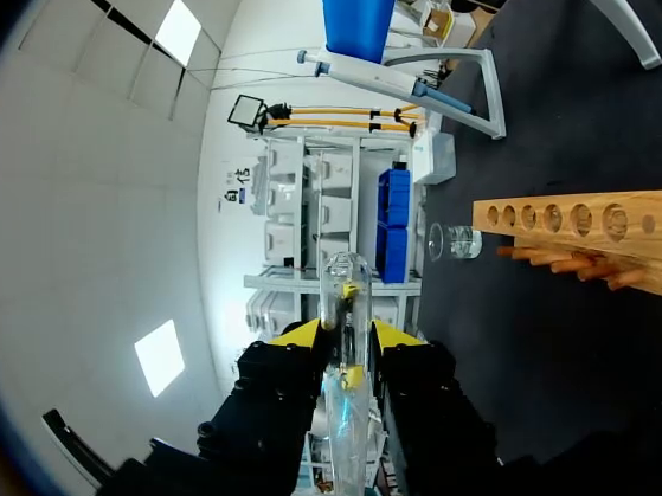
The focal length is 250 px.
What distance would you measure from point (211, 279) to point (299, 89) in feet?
7.44

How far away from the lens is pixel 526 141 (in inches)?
9.09

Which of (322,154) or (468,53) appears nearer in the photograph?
(468,53)

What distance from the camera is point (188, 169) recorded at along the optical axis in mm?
2224

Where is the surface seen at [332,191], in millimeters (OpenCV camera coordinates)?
(7, -416, 1802)

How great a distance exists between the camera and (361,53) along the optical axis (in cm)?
22.3

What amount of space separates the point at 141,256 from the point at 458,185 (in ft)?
7.29

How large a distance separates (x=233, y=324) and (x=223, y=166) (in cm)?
175.7

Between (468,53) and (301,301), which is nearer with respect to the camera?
(468,53)

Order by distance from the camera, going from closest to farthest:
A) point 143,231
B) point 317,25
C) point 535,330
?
point 535,330
point 143,231
point 317,25

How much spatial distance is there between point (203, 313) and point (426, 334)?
108.71 inches

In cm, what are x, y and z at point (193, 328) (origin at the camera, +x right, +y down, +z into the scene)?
(-156.7, 93.0, 243.0)

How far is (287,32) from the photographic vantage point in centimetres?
210.2

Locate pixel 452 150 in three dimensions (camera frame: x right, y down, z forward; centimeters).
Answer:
(26.6, -21.1, 47.1)

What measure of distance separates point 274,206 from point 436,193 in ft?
4.84

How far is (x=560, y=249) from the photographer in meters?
0.17

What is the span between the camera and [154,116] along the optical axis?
1.52 m

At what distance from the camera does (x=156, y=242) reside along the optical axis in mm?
1857

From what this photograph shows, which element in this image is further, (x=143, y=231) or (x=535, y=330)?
(x=143, y=231)

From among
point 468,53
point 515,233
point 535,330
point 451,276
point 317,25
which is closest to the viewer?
point 515,233

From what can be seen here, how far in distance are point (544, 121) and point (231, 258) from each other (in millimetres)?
2686

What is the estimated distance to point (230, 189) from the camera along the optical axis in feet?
7.90

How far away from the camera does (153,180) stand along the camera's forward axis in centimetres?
171.4
